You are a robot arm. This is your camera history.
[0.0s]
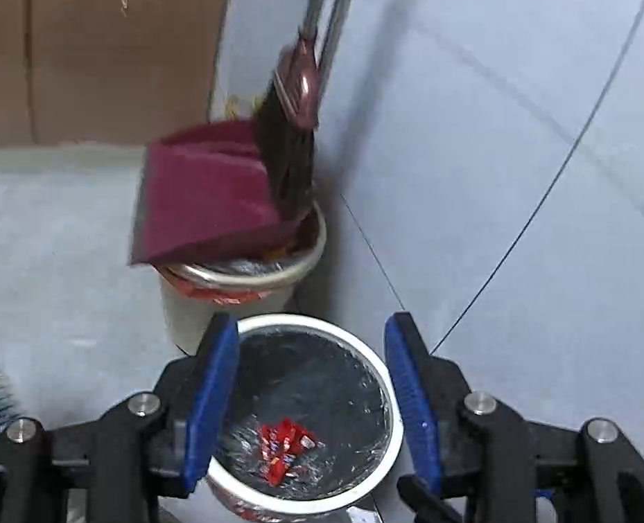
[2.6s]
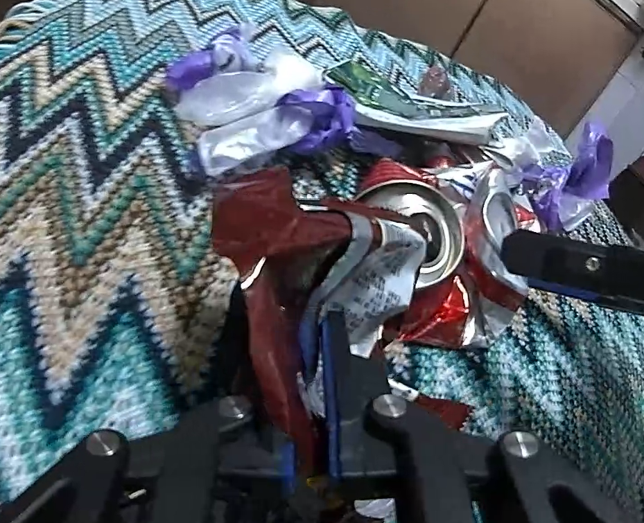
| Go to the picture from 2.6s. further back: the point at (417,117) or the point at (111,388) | The point at (417,117). |
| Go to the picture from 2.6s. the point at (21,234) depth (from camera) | 12 centimeters. |
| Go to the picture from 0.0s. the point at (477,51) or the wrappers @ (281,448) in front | The point at (477,51). |
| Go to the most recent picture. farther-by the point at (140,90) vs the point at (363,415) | 12 centimeters. |
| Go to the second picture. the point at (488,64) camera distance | 109 centimeters. |
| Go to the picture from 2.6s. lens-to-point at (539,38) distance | 99 centimeters. |
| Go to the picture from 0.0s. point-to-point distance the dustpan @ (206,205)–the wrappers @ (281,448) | 35 centimeters. |
